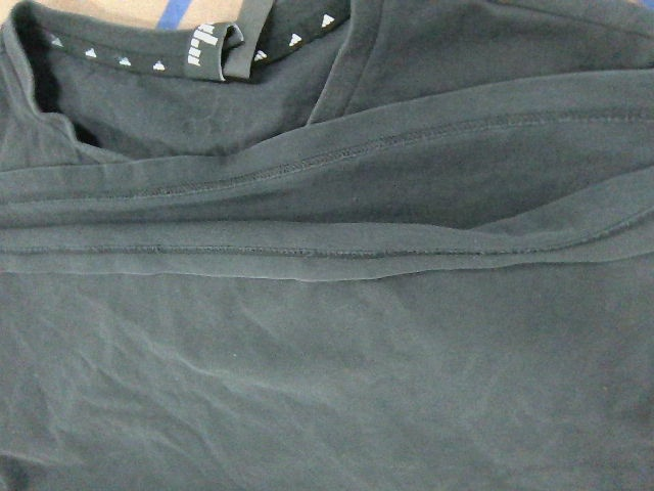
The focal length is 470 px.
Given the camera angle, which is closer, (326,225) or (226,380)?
(326,225)

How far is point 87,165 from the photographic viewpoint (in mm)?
277

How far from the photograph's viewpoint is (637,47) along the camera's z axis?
0.21 m

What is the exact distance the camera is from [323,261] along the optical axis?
9.88 inches

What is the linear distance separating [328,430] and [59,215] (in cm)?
21.1

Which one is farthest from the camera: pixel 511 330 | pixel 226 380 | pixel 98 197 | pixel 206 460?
pixel 206 460

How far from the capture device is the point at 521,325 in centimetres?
24.0

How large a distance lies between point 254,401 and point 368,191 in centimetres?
15.5

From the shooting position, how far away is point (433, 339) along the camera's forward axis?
0.25m

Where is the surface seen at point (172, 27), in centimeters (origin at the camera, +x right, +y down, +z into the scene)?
(-8.0, -11.1, 24.3)

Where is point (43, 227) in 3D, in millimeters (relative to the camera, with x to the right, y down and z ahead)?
(-179, -10, 297)

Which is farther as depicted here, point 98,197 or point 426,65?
point 98,197

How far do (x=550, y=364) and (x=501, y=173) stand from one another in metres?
0.10

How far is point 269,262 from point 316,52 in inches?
4.37

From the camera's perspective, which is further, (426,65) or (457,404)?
(457,404)

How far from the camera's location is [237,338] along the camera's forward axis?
0.29 metres

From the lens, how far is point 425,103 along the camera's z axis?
0.23 m

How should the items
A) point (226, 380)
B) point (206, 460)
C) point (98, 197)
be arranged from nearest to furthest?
point (98, 197)
point (226, 380)
point (206, 460)

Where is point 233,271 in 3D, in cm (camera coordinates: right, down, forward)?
(-5.4, 1.6, 26.8)

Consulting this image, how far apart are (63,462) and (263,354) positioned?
20.3 cm

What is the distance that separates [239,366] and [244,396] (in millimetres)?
22

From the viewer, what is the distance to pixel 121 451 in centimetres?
34.4

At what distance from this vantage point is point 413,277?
0.25 m
